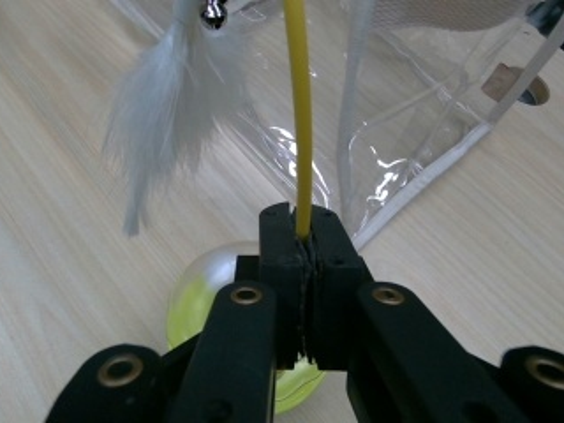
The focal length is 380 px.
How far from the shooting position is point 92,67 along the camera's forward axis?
0.312 m

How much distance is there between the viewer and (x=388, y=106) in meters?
0.343

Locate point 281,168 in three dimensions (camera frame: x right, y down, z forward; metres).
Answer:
(-0.001, -0.033, 0.297)

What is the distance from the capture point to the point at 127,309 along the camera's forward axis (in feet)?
0.773

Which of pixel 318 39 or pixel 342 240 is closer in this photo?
pixel 342 240

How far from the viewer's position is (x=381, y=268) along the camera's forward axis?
276mm

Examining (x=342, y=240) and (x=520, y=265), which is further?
(x=520, y=265)

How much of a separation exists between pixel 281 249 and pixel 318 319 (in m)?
0.017

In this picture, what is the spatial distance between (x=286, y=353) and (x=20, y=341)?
8.30 inches

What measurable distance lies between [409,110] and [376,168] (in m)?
0.076

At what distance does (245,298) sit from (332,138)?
259mm

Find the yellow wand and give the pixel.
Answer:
(302, 106)

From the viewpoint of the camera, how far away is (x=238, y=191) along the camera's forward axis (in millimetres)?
284

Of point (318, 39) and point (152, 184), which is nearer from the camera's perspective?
point (152, 184)

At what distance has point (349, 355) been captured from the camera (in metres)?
0.080

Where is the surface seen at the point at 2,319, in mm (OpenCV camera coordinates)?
(-169, 65, 221)

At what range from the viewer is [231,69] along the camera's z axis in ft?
1.055

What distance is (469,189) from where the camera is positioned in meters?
0.319
